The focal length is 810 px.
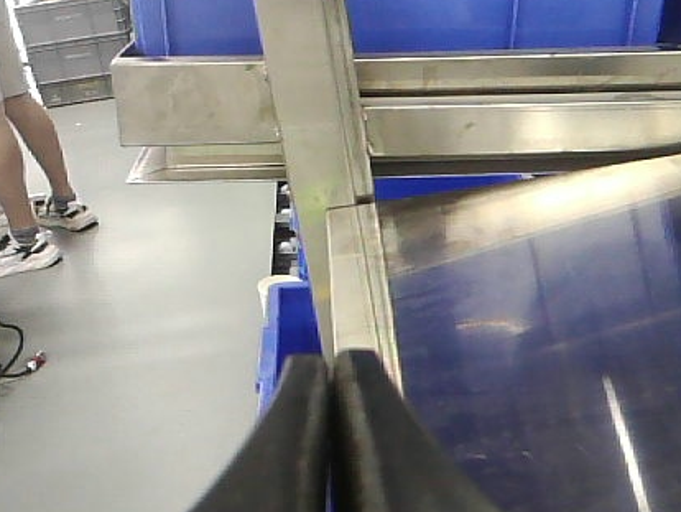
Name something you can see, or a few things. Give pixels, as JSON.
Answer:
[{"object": "table", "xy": [359, 280]}]

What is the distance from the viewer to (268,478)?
8.4 centimetres

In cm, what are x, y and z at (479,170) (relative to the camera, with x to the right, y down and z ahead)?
(10.7, -6.6, 62.6)

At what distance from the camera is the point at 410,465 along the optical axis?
8.7 centimetres

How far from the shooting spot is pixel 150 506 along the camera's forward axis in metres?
1.559

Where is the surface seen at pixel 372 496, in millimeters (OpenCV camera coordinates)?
(3, 24, 82)

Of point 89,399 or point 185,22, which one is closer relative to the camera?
point 185,22

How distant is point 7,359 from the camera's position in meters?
2.048

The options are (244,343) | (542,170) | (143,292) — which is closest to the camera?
(542,170)

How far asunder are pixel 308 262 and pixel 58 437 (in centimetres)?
133.7

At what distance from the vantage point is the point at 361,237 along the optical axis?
562 millimetres

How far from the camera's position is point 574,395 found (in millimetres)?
377

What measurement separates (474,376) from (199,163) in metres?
0.343

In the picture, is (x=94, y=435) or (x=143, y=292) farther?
(x=143, y=292)

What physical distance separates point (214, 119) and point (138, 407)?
1.323m

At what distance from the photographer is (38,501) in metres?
1.610

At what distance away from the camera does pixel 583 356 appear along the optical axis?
0.404 meters
